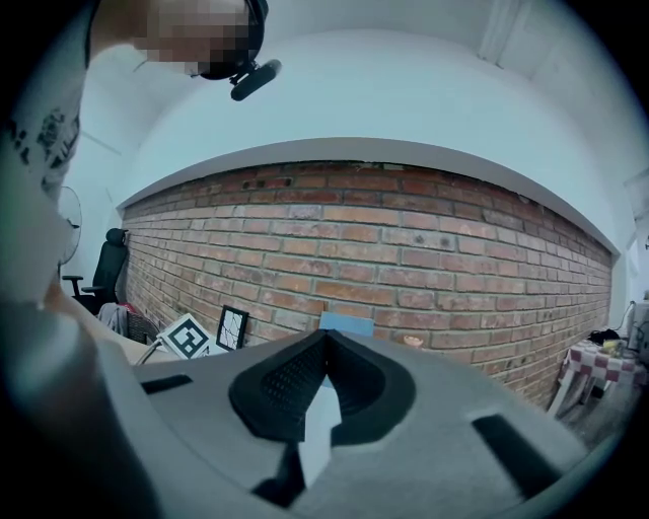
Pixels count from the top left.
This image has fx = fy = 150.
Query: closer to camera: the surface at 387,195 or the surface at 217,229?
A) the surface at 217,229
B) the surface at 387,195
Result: B) the surface at 387,195
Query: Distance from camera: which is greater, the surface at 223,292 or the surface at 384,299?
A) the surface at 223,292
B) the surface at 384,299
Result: A) the surface at 223,292
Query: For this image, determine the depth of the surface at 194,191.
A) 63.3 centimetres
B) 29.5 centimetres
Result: A) 63.3 centimetres
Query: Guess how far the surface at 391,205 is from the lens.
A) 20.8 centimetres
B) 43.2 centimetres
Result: B) 43.2 centimetres
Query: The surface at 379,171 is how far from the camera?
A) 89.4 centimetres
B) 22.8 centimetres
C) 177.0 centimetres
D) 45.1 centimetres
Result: D) 45.1 centimetres
